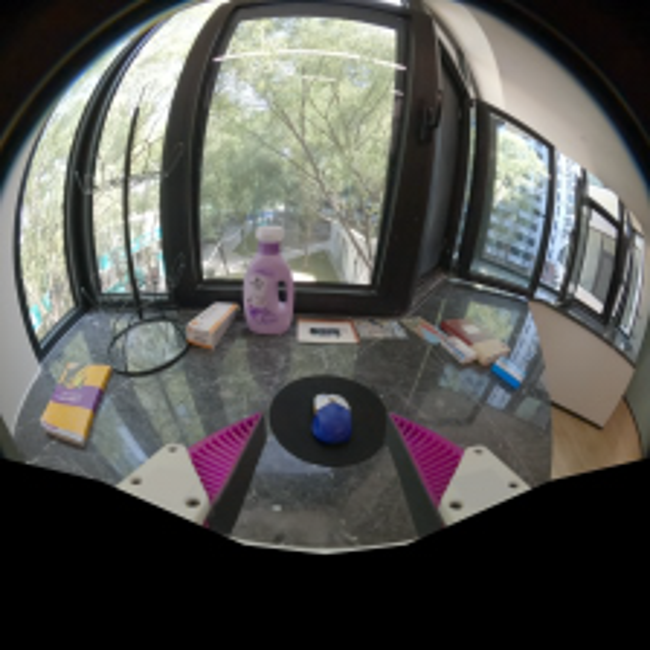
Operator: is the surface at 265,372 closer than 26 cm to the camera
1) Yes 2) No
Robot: 2
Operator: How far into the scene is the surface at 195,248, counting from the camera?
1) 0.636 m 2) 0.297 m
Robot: 1
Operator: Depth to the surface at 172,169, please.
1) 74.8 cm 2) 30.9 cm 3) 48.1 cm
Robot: 3
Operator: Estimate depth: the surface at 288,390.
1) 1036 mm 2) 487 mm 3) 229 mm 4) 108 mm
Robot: 2
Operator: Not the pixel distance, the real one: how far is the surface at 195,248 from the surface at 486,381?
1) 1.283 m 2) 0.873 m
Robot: 2
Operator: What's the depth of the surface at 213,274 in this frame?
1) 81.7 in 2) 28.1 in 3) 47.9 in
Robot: 2
